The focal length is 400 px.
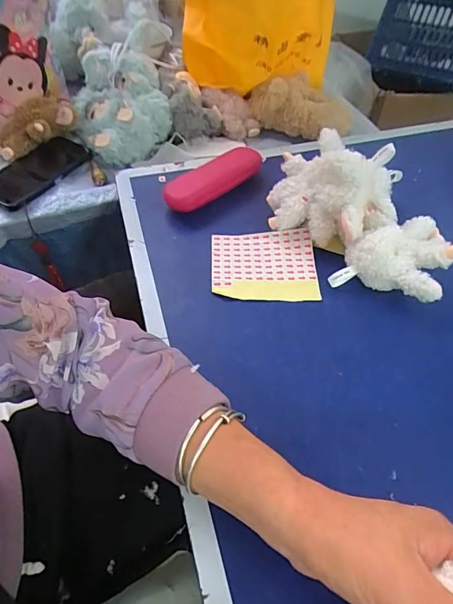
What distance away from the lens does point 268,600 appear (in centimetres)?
27.7

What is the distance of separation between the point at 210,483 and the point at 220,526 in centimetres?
5.6

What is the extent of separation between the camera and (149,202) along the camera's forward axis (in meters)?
0.51

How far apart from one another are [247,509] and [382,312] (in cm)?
26.1

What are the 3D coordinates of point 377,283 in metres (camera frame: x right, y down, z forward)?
(0.164, -0.020, 0.429)

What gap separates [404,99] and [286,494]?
1312 mm

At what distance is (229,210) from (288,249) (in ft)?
0.31

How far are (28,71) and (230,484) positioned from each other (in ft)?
2.03

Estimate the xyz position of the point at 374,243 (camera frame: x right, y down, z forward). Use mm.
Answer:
(156, -61, 417)

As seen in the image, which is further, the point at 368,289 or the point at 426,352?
the point at 368,289

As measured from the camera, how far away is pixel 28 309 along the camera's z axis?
0.940 feet

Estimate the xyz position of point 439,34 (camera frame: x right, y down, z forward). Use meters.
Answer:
(0.688, -0.863, 1.277)

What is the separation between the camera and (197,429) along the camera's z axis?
28.4 cm

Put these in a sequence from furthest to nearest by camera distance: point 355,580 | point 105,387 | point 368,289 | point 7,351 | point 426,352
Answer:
1. point 368,289
2. point 426,352
3. point 105,387
4. point 7,351
5. point 355,580

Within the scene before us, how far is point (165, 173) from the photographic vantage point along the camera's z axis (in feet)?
1.80

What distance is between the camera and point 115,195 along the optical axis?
552 millimetres

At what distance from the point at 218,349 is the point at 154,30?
0.59 metres

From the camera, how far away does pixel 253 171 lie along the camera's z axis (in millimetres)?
539

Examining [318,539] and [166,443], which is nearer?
[318,539]

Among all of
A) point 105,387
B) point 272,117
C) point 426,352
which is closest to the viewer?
point 105,387

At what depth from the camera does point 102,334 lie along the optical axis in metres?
0.33

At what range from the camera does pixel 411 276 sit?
415 mm

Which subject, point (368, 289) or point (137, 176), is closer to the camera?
point (368, 289)
